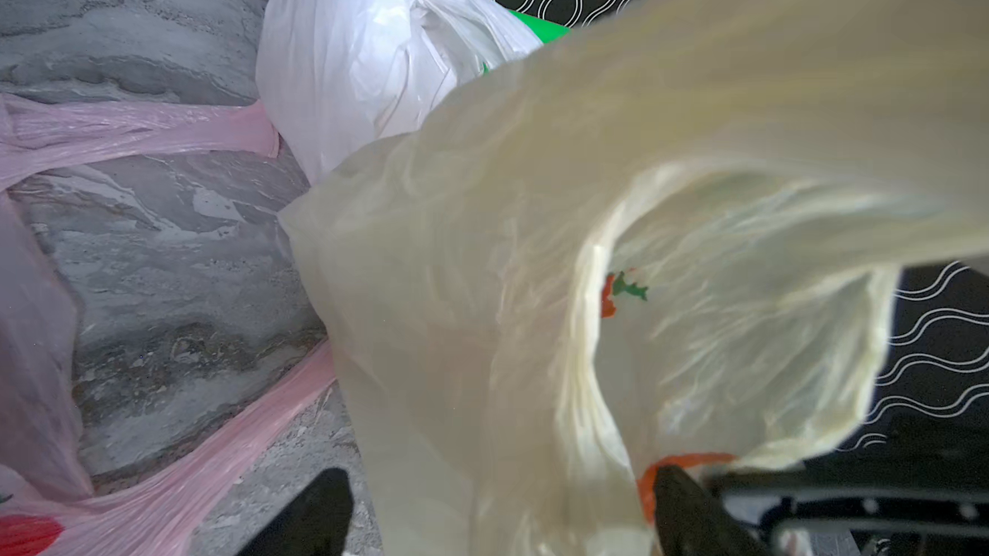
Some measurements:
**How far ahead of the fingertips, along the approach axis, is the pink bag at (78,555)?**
1.8 in

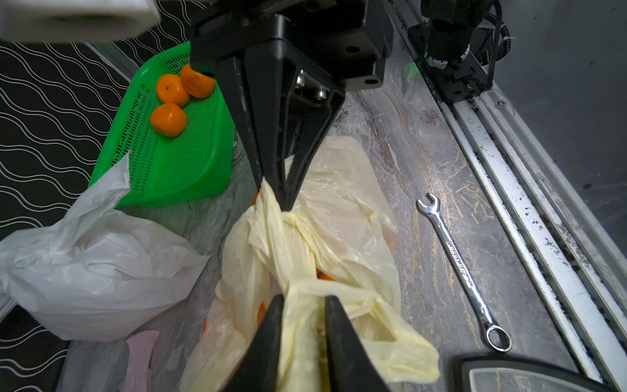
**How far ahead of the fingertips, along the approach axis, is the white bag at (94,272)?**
4.6 in

